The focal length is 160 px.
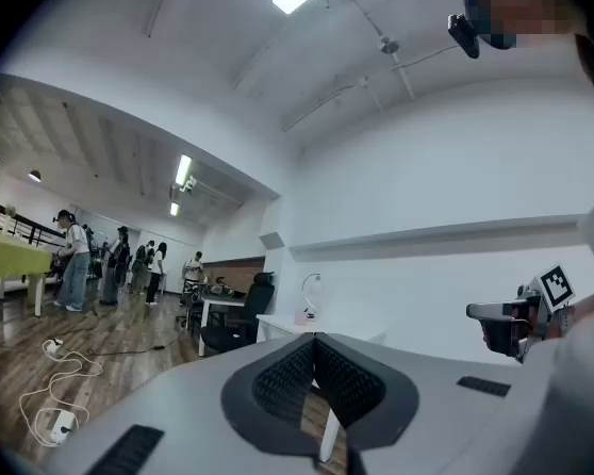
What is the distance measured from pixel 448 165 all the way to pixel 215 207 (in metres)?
5.105

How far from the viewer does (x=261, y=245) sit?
2529 millimetres

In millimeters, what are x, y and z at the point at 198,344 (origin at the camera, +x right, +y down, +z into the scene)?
(-1462, 1502, 1863)

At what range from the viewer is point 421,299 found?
2.932 feet

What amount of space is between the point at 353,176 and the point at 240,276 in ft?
8.729

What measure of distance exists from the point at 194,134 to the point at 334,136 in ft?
5.709

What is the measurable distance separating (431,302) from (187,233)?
21.498ft

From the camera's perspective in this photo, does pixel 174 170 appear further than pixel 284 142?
Yes

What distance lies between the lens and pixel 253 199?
346.2 centimetres

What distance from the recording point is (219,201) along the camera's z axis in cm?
418.0

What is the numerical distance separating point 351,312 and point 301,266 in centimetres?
82.0

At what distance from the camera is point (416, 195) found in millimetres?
1016

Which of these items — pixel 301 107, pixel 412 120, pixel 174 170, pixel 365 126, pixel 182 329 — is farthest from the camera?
pixel 174 170

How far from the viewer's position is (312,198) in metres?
1.910

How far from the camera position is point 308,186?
80.80 inches

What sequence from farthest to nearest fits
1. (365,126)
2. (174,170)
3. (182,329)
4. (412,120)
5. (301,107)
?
1. (174,170)
2. (182,329)
3. (301,107)
4. (365,126)
5. (412,120)

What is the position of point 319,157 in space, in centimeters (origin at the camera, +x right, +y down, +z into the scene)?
(30.1, -112.3, 211.4)

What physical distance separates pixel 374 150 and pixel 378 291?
1.388 m

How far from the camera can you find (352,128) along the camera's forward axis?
6.043 feet

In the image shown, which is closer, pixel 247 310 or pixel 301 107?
pixel 247 310

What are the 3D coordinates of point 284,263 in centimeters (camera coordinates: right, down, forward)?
(-14.7, 30.7, 187.8)

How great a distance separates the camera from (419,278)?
0.950m

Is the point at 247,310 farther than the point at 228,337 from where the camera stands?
Yes
